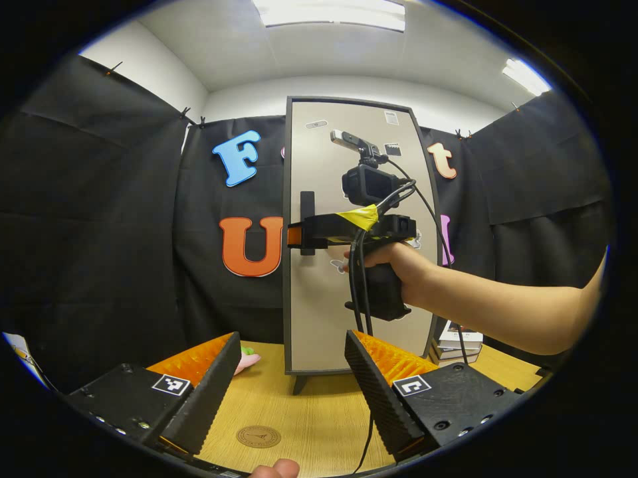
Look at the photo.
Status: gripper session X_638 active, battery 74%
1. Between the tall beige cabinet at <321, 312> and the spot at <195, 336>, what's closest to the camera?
tall beige cabinet at <321, 312>
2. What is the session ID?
X_638
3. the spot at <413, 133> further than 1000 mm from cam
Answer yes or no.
No
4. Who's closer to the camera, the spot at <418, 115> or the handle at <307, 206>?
handle at <307, 206>
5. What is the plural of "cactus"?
Cacti or cactuses
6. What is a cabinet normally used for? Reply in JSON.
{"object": "cabinet", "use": "storing things"}
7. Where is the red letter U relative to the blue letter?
The red U is below the blue letter on the black curtain.
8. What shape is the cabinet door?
The cabinet door is a tall rectangle.
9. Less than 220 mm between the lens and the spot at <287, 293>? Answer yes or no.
No
